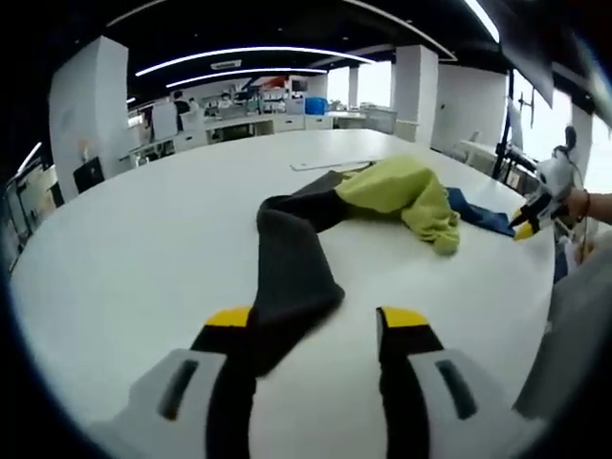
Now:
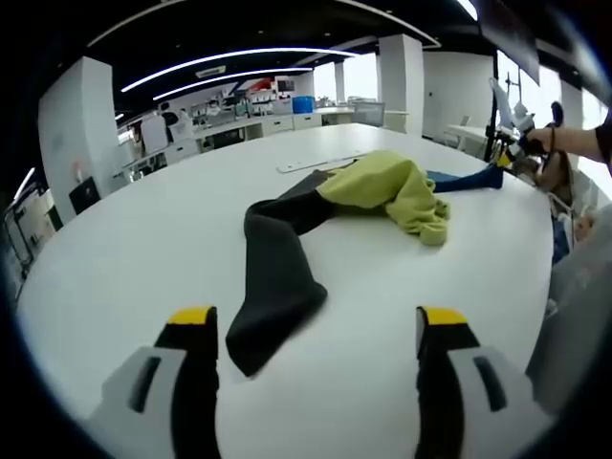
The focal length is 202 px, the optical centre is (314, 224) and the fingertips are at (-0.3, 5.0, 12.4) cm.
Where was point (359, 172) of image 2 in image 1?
[379, 175]
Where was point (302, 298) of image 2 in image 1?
[320, 298]
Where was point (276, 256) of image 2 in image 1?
[293, 253]
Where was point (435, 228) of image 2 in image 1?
[451, 237]
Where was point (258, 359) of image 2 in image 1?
[271, 357]
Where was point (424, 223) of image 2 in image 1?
[439, 232]
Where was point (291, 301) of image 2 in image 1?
[307, 301]
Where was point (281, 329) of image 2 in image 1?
[297, 328]
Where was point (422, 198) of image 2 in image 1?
[438, 206]
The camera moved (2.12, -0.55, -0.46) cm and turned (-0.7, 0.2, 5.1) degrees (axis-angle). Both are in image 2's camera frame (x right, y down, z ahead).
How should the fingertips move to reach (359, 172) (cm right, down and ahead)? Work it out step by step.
Match in image 1: (379, 175)
Lens distortion: too large to triangulate
Depth by eye ≈ 28.0 cm
Right of the camera ≈ 6.4 cm
Down from the camera ≈ -7.5 cm
Offset = (right, down, depth) − fingertips = (6.4, -7.5, 28.0) − (-0.3, 5.0, 12.4) = (6.7, -12.5, 15.6) cm
Between the fingers? no
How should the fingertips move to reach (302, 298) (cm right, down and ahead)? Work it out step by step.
Match in image 1: (320, 298)
Lens distortion: small
With the camera's turn undone = (320, 298) rotated by (0.7, -0.2, -5.1) degrees = (326, 294)
Parallax in x = 326 − 302 = 24 px
Pixels from centre = 326 − 314 = 12 px
Depth = (focal length × move right − pixels from centre × move ahead) / parallax = (202 × 2.12 − 12 × (-0.46)) / 24 = (428.24 − (-5.52)) / 24 = 433.76 / 24 = 18.1 cm
Right of the camera ≈ -1.1 cm
Down from the camera ≈ 7.0 cm
Offset = (right, down, depth) − fingertips = (-1.1, 7.0, 18.1) − (-0.3, 5.0, 12.4) = (-0.8, 2.0, 5.7) cm
Between the fingers? no
